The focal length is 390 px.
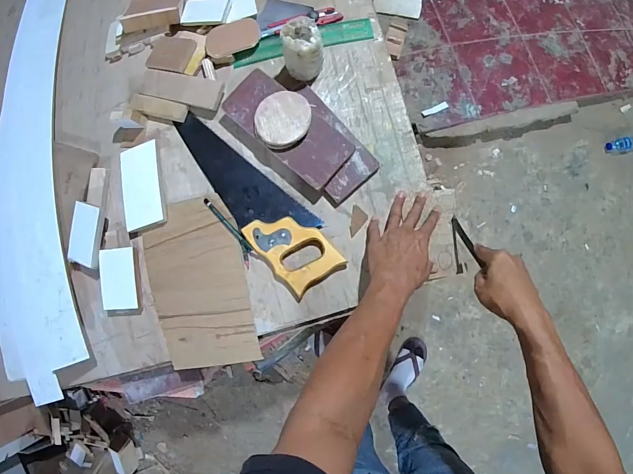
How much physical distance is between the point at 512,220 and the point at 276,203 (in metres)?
1.01

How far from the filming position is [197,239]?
24.54 inches

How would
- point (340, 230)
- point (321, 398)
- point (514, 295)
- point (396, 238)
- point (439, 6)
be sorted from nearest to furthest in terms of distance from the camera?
point (321, 398) < point (514, 295) < point (396, 238) < point (340, 230) < point (439, 6)

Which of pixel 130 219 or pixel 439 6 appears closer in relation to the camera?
pixel 130 219

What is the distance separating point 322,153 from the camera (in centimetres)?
58.4

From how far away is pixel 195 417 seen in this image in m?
1.36

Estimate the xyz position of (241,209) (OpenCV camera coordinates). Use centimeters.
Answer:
(-12.4, -4.4, 61.9)

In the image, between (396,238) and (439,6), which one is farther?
(439,6)

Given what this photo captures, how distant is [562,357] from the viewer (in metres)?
0.34

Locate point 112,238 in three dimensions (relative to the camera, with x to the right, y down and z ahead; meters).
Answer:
(-0.381, 0.002, 0.633)

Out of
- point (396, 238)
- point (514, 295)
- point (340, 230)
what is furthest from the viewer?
point (340, 230)

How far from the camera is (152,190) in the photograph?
619mm

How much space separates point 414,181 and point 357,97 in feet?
0.58

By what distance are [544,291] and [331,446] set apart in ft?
4.29

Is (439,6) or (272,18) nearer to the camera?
(272,18)

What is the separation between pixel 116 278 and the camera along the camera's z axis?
60.1cm

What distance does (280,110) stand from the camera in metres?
0.57

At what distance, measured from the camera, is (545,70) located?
1.17m

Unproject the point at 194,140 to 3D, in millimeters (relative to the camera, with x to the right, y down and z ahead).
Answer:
(-222, -164, 638)

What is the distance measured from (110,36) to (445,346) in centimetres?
137.0

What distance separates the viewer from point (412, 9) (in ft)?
4.05

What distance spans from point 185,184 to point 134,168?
0.11 metres

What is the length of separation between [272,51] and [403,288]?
47.9cm
